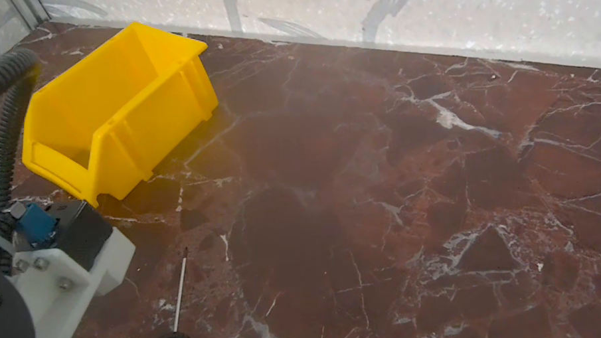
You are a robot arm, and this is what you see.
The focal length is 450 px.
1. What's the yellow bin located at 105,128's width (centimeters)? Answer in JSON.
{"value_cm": 13.7}
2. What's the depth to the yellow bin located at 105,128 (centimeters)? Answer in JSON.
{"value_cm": 40.0}
